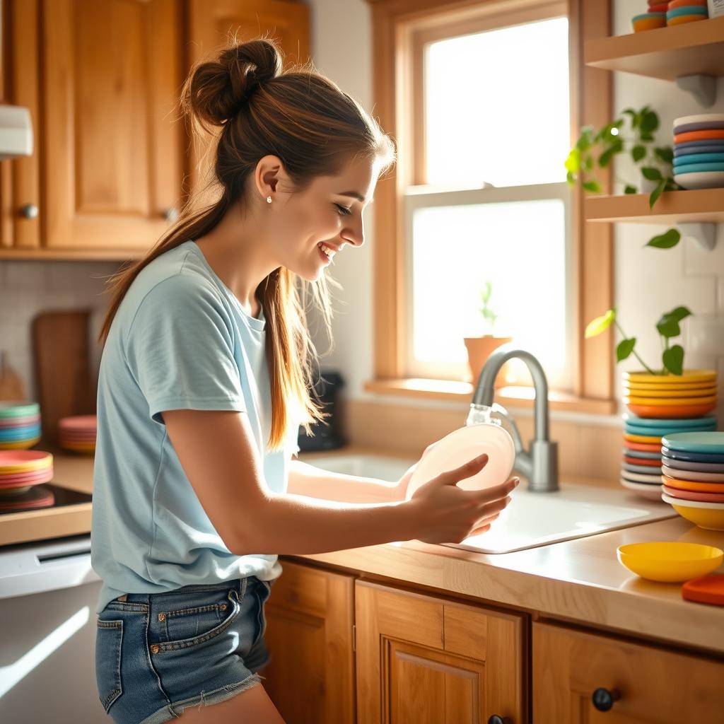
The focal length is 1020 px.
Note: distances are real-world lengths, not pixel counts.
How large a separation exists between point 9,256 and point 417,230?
3.53 ft

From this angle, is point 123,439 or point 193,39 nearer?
point 123,439

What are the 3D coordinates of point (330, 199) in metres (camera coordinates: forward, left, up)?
(1.51, 0.05, 0.24)

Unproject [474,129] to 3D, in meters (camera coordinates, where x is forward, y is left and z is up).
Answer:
(2.69, -0.30, 0.61)

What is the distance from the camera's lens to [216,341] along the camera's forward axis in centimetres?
134

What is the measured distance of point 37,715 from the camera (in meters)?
2.04

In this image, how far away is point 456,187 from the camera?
2.69 meters

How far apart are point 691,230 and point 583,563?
0.82 metres

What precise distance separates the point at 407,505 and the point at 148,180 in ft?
5.40

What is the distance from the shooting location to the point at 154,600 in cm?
145

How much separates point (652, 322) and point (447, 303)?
685mm

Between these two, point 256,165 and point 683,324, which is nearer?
point 256,165

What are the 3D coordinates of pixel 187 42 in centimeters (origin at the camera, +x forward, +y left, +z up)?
(278, 48, 87)

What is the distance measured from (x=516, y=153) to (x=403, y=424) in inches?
30.5

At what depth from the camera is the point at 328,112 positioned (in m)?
1.51

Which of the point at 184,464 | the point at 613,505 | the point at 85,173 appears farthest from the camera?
the point at 85,173

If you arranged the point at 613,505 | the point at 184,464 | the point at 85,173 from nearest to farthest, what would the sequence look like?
the point at 184,464, the point at 613,505, the point at 85,173

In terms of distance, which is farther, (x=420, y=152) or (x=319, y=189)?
(x=420, y=152)

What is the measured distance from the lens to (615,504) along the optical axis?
2.05 meters

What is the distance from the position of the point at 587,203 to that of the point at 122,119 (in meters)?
1.32

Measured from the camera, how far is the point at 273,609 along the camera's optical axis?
205 centimetres

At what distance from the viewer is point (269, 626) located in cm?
207

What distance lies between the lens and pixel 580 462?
238 centimetres
